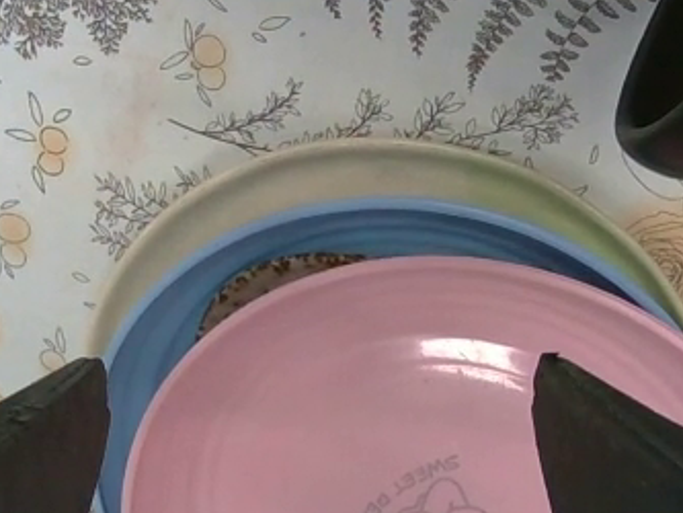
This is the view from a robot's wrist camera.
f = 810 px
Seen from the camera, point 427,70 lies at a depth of 23.4 centimeters.
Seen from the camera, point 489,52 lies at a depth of 23.0 centimeters.
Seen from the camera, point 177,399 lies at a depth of 23.0 centimeters.
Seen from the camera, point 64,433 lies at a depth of 12.3 centimeters.
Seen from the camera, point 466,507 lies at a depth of 24.5 centimeters.
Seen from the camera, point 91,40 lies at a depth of 24.5 centimeters.
